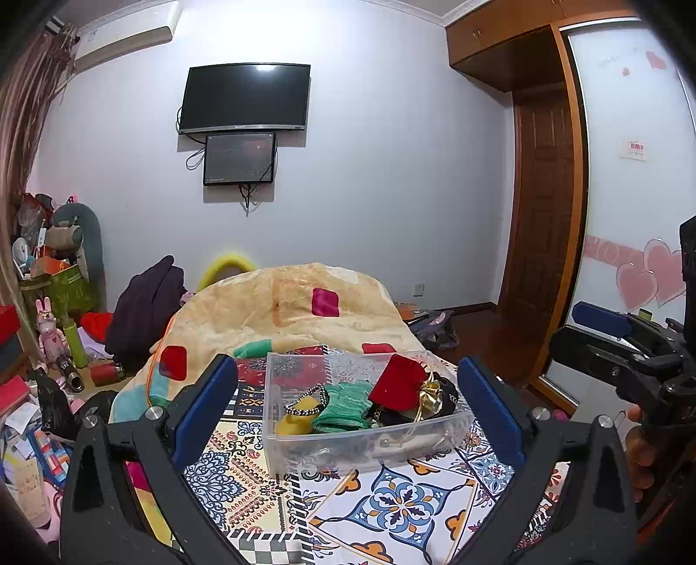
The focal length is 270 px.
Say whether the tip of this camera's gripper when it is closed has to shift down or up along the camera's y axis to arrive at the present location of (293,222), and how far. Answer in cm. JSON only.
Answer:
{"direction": "up", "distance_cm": 37.7}

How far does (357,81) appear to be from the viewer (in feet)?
4.441

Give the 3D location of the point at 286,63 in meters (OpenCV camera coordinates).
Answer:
(-0.355, -1.249, 1.127)

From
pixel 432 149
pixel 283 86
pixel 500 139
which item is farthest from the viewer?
pixel 500 139

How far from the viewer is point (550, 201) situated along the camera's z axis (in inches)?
60.46

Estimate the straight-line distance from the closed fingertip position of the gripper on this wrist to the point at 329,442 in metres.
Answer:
0.158

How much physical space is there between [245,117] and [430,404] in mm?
1511

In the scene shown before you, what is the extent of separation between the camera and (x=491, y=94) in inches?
65.15

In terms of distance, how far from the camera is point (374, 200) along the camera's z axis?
5.352ft

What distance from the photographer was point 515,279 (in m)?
1.966

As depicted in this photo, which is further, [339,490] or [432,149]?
[432,149]

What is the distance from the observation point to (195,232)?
4.423 ft

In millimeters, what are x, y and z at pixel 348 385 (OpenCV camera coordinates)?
(-1, 135, 328)

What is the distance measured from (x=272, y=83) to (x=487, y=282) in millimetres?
2261

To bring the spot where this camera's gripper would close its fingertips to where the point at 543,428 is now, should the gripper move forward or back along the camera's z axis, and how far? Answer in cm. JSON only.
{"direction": "back", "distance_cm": 7.4}

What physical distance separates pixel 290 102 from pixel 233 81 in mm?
371

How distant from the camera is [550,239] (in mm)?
1580

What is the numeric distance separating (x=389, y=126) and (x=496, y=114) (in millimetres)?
1121

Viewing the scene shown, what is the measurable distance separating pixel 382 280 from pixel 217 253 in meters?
1.080

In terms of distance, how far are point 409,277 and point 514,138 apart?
160.7cm

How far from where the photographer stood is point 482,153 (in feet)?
5.838

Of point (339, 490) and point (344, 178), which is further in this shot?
point (344, 178)

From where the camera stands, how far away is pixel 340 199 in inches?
61.62

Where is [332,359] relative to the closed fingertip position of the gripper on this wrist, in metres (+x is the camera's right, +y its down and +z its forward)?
(-0.023, 0.081, 0.250)

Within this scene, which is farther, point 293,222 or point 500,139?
point 500,139

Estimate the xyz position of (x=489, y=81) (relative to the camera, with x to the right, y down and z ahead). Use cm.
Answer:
(119.3, -168.8, 155.3)

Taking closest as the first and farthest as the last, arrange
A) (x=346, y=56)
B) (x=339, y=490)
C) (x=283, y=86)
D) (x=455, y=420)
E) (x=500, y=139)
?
(x=339, y=490), (x=455, y=420), (x=283, y=86), (x=346, y=56), (x=500, y=139)
